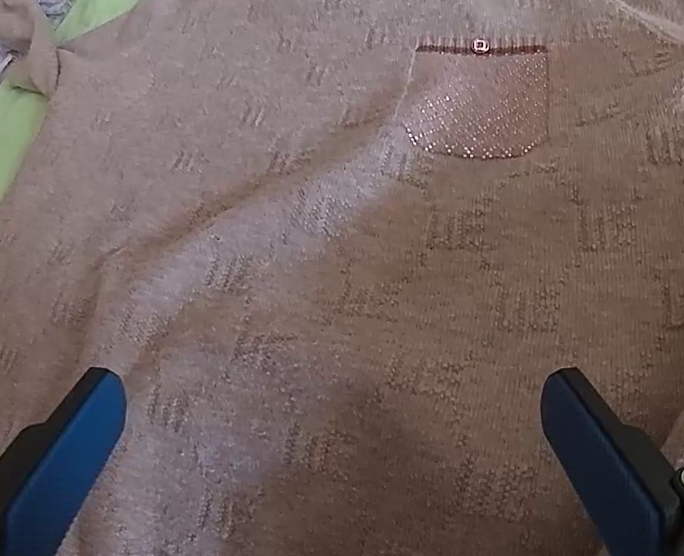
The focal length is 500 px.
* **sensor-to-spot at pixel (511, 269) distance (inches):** 7.5
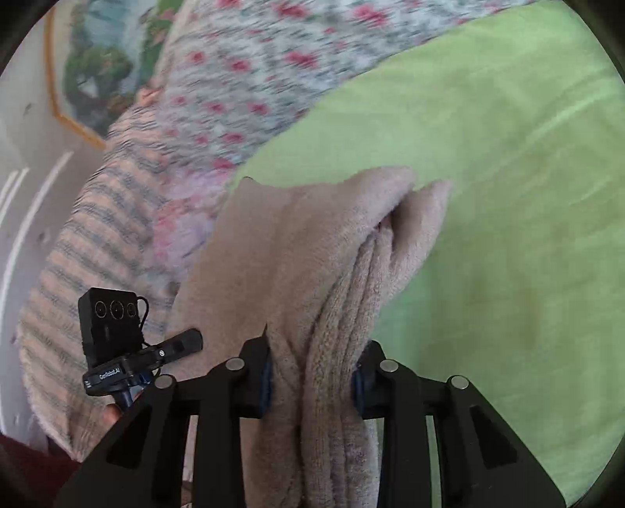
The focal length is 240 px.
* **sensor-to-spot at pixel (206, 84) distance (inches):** 14.3
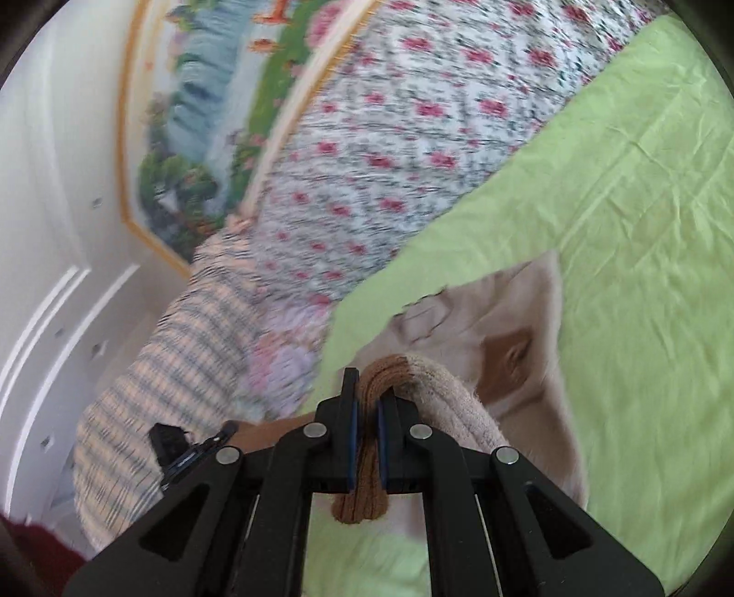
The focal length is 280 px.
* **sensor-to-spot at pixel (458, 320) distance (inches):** 15.4
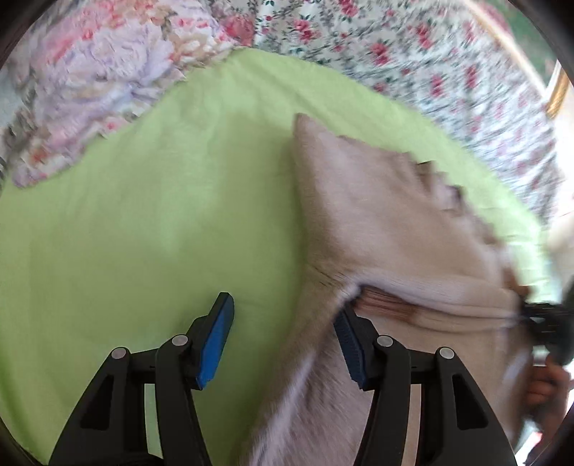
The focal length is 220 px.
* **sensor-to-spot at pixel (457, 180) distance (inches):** 12.5
